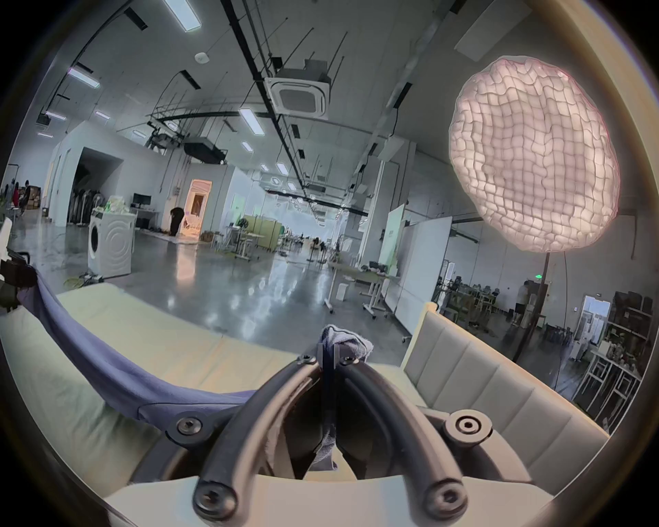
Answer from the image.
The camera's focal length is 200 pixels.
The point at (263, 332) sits 1.9 m from the camera.
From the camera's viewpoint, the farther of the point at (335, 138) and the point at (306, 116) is the point at (335, 138).
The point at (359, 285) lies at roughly 5.6 m from the camera.
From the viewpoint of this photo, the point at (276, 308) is 2.6 m away.
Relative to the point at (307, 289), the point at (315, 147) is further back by 2.8 m.
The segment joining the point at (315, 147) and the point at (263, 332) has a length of 7.1 m.
